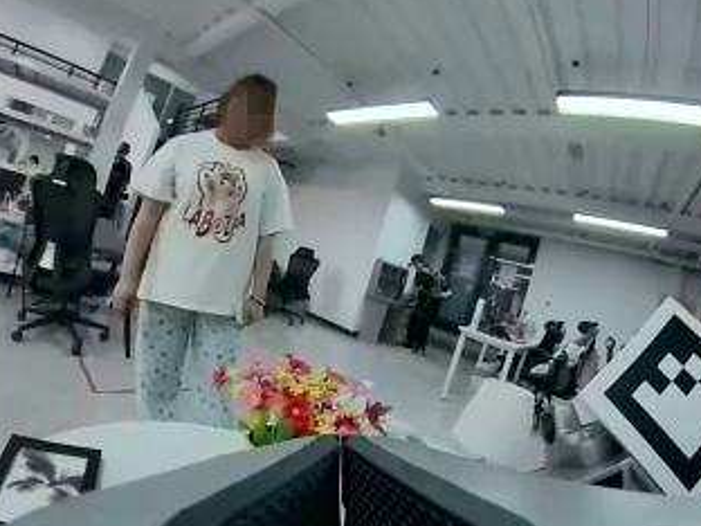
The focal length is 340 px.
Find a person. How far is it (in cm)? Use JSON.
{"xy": [205, 250], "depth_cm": 103.8}
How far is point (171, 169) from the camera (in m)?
1.013
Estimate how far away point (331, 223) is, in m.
5.313
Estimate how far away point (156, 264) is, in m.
1.019
